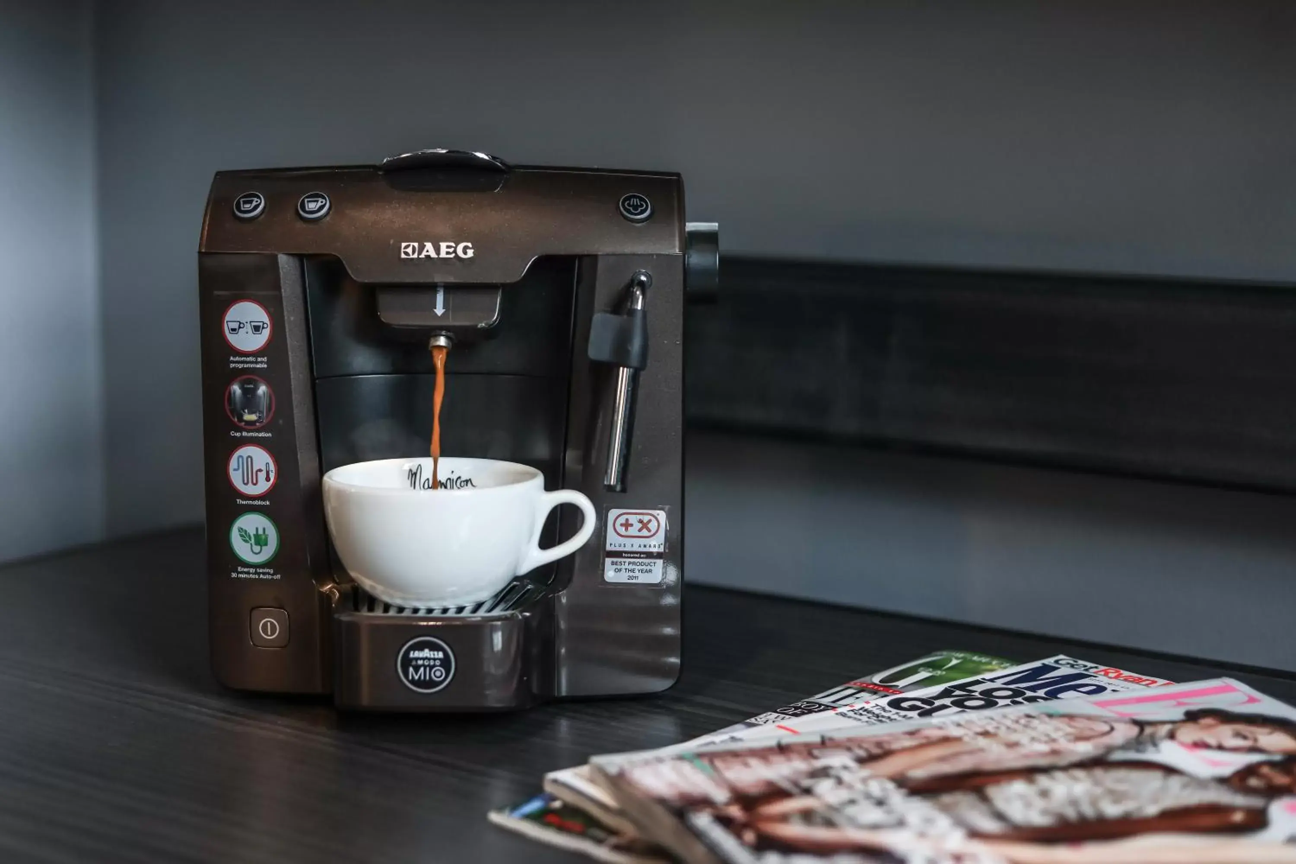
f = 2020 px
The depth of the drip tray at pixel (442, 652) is 98.9 centimetres.
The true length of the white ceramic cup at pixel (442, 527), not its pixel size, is 12.9 centimetres.
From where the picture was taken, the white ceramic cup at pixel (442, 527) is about 97.4 centimetres away.
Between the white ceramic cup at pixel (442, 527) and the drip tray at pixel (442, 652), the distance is 6.3 centimetres.
